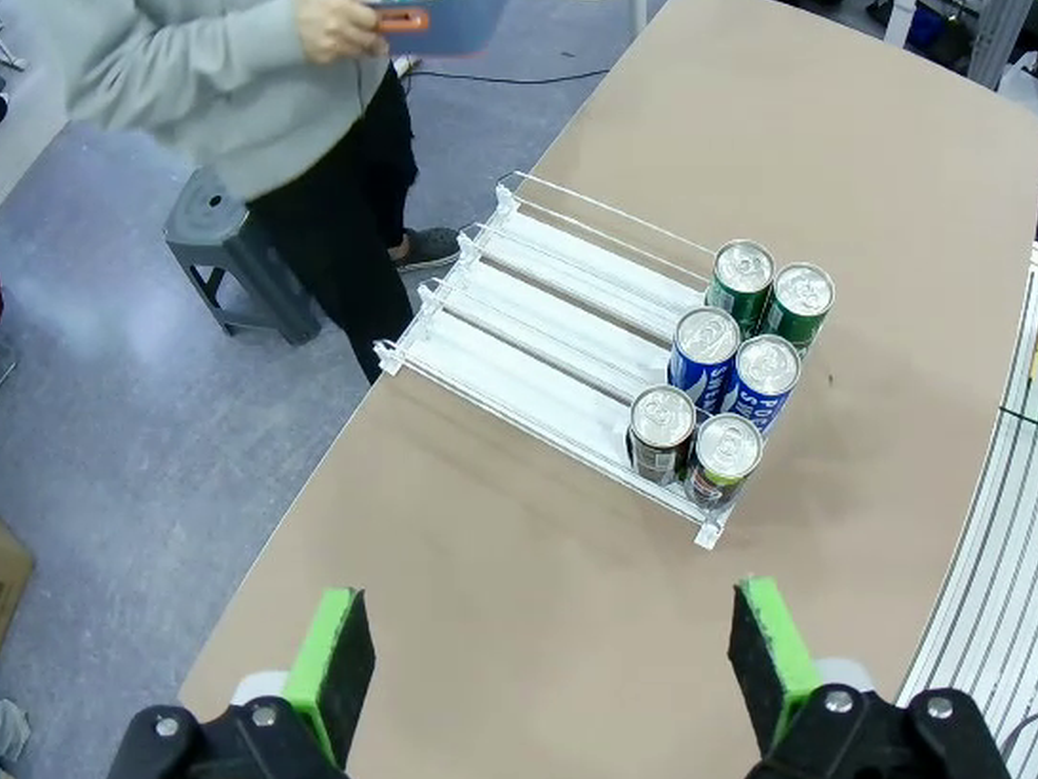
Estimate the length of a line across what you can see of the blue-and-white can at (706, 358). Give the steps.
Physical span ~ 4.9 cm
Endpoints: (673, 350), (732, 365)
Span in pixels = sqrt((732 - 673)**2 + (365 - 350)**2) = 61 px
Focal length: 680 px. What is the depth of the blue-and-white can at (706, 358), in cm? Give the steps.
Distance = focal length * physical span / span in pixels = 680 * 4.9 / 61 = 54.6 cm
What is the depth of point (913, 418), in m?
0.623
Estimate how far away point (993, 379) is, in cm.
62.9
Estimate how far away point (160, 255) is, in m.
1.955
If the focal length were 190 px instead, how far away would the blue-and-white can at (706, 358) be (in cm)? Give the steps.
Distance = focal length * physical span / span in pixels = 190 * 4.9 / 61 = 15.3 cm
